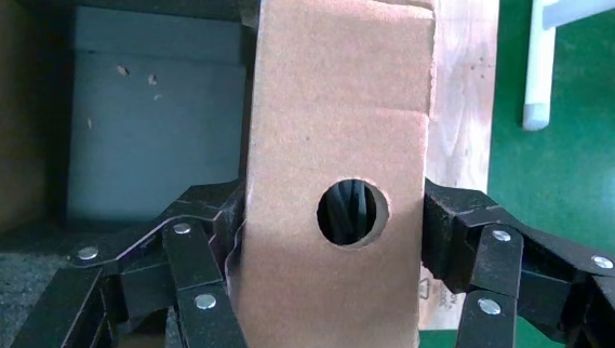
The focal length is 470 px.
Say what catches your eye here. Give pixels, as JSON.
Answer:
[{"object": "box", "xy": [344, 75]}]

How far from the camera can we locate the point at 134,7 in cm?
42.6

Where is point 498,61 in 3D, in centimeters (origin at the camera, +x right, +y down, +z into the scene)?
(46.0, -27.2, 112.5)

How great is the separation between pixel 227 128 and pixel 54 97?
18.3 centimetres

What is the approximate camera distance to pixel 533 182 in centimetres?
118.9

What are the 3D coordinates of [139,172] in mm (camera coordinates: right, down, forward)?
(-175, -2, 490)

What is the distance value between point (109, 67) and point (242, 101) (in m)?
0.14

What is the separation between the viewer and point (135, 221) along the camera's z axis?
49.8 centimetres

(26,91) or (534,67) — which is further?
(534,67)

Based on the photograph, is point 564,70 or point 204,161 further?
point 564,70

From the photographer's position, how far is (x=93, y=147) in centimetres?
47.7

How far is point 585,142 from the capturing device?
119.8 centimetres

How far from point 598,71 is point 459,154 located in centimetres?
42.9

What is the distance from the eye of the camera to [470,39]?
1.09 metres

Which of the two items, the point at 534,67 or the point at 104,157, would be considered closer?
the point at 104,157

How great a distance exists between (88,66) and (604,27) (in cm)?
121.6

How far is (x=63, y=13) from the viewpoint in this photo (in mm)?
439

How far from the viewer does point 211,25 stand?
0.46 meters
